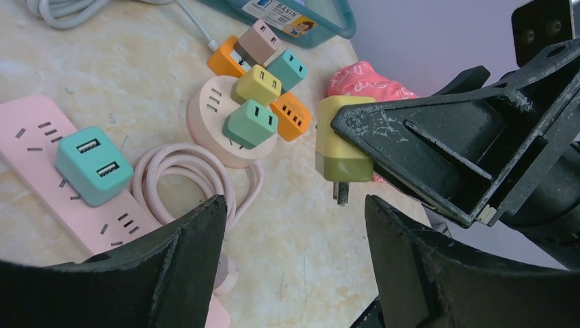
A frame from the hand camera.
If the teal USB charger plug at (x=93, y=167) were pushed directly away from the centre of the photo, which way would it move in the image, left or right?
left
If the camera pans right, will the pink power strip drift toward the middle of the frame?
no
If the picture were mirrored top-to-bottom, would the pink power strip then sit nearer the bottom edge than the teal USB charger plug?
no
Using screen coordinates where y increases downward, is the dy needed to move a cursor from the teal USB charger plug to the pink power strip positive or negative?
positive
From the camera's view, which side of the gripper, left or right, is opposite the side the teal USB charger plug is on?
right
